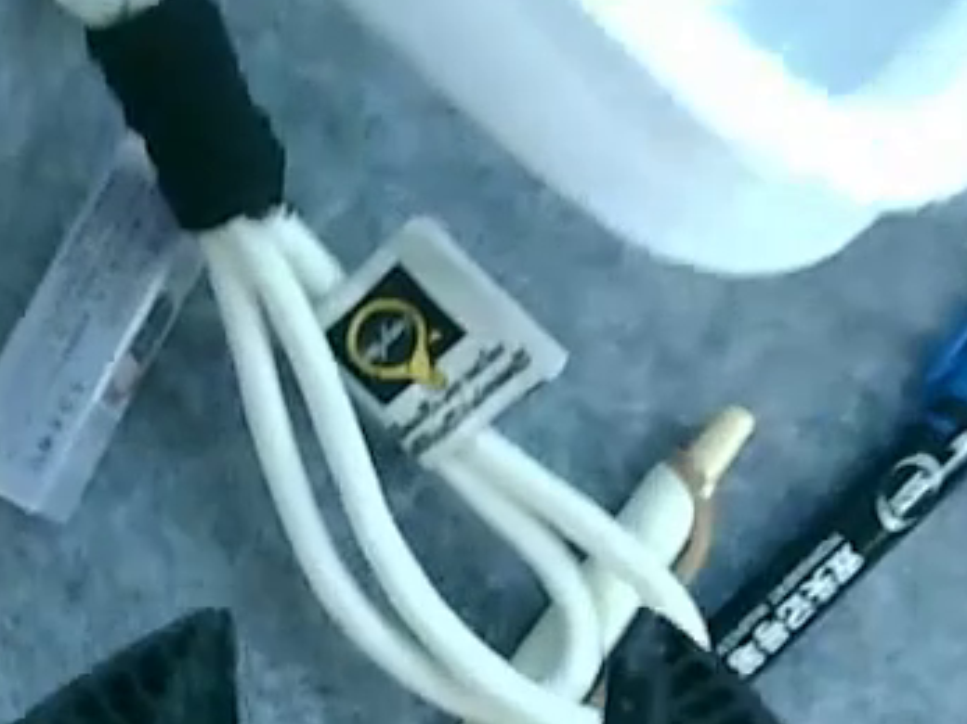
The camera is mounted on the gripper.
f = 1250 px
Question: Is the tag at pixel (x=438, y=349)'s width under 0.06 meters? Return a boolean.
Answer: true

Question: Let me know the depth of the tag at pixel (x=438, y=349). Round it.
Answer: around 0.17 meters

